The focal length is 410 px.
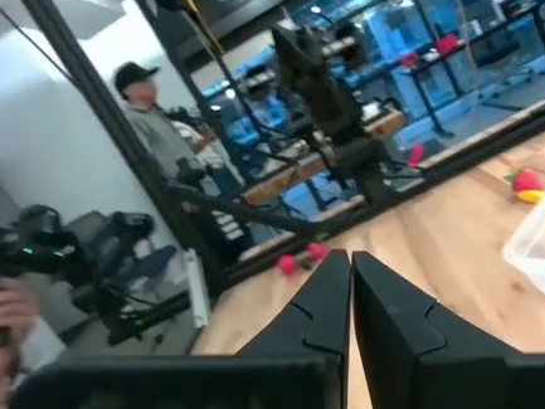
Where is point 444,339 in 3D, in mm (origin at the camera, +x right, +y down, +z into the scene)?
(26, 20, 59)

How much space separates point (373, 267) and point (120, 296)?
88.9cm

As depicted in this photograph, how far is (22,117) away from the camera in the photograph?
3939mm

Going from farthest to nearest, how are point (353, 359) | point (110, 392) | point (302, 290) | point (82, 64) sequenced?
point (82, 64) > point (353, 359) > point (302, 290) > point (110, 392)

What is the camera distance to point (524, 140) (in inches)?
26.35

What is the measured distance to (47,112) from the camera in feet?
12.790

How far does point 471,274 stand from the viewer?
42.5 cm

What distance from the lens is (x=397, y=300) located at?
0.074 metres

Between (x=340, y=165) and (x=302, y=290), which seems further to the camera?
(x=340, y=165)

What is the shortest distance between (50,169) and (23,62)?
3.158 feet

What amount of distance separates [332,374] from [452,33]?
476.9 cm

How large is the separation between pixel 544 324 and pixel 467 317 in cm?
7.1

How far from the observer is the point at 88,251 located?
34.29 inches

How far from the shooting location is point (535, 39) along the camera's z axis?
3899 millimetres

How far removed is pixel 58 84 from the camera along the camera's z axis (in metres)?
3.848

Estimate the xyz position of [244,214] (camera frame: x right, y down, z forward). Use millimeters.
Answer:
(-49, 18, 782)

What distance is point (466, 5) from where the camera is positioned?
394.9 cm

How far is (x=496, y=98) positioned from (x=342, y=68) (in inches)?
166.50

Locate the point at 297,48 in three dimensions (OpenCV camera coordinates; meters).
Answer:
(0.034, -0.207, 0.538)

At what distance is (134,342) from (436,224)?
2.173 ft

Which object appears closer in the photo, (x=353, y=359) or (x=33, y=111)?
(x=353, y=359)

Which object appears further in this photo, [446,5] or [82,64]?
[446,5]

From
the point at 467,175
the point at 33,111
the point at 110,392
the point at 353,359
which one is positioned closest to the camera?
the point at 110,392
